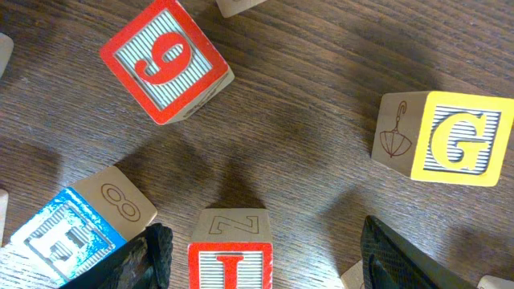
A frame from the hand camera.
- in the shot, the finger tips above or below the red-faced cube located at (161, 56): Below.
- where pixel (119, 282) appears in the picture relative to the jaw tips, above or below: Below.
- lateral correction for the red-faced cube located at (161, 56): Left.
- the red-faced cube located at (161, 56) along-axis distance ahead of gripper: 1.5 centimeters.
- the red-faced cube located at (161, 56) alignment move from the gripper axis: Left by 2.9 centimeters; up by 6.1 centimeters.
